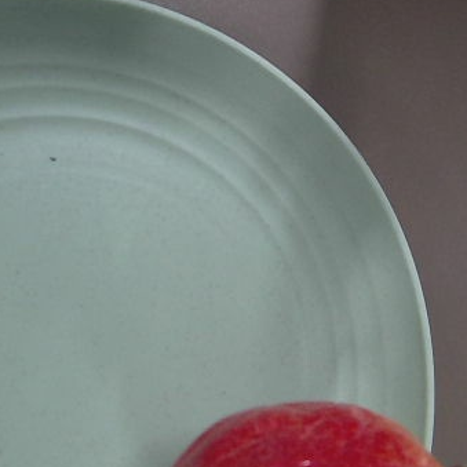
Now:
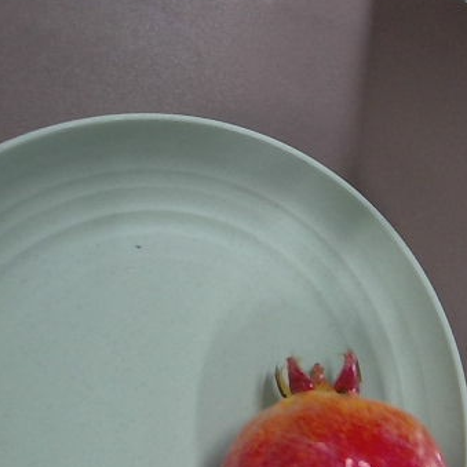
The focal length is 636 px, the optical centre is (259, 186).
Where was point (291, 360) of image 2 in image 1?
moved
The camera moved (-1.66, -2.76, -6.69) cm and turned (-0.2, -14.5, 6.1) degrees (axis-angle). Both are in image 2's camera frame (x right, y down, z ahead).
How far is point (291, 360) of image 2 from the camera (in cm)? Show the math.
Match in image 1: it moved, so can't triangulate
Estimated depth ≈ 26.4 cm
